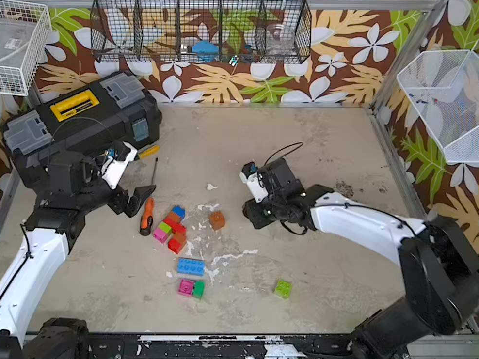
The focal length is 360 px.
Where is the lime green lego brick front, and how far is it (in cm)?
(283, 289), 83.7 cm
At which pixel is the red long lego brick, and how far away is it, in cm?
(176, 226), 92.3 cm
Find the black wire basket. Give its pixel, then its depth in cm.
(224, 23), 98.7 cm
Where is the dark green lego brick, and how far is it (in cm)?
(198, 288), 83.5 cm
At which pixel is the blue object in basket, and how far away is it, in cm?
(206, 51), 96.1 cm
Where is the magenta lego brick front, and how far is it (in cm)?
(185, 288), 83.5 cm
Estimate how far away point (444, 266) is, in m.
0.491
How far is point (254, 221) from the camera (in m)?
0.813
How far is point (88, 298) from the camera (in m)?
0.837
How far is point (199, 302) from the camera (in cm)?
83.3
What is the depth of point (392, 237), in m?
0.496
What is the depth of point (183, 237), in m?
0.909
